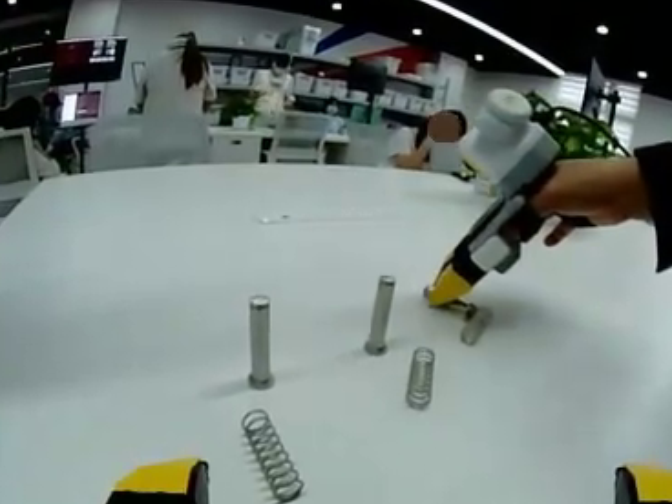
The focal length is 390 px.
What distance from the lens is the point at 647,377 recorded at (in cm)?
25.6

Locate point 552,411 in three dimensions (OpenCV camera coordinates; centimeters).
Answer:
(14.6, 11.0, 21.9)

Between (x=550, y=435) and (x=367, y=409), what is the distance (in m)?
0.119

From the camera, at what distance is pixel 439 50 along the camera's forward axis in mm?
6279

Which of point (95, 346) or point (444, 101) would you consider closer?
point (95, 346)

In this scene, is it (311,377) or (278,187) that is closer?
(311,377)

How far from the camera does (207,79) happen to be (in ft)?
7.599

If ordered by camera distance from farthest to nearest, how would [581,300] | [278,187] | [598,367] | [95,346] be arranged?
[278,187]
[581,300]
[598,367]
[95,346]

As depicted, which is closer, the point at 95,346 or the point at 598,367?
the point at 95,346

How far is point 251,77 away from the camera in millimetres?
5172

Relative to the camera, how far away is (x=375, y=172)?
4.143ft

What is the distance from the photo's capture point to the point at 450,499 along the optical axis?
0.156 metres

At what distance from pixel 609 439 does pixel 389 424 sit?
152mm

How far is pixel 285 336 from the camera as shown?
0.953ft

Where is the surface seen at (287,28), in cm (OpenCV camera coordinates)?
(-91.0, -343.2, 525.4)

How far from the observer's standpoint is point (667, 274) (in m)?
0.615

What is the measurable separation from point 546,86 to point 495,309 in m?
6.764

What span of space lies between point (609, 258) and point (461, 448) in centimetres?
69.3

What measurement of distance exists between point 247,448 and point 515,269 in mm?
444

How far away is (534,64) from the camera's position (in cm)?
554.0

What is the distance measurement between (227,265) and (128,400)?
0.722ft

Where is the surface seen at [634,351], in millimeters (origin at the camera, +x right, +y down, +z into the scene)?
(302, 98, 300)

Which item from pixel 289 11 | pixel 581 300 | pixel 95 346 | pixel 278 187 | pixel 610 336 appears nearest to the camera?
pixel 95 346
